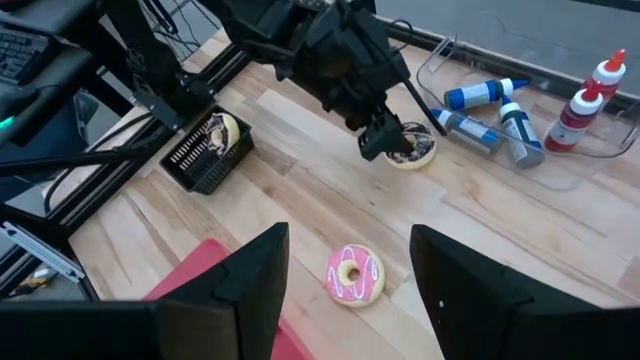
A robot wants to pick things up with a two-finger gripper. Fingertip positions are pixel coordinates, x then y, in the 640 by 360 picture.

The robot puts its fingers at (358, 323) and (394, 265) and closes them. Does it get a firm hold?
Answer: No

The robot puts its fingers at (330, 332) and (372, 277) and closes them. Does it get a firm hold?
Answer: No

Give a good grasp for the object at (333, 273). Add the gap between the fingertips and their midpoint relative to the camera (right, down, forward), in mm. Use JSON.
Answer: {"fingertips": [[339, 307], [381, 256]], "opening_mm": 90, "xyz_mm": [55, 137, 445]}

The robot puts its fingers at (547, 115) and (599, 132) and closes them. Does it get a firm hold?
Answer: No

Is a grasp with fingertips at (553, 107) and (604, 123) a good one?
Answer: Yes

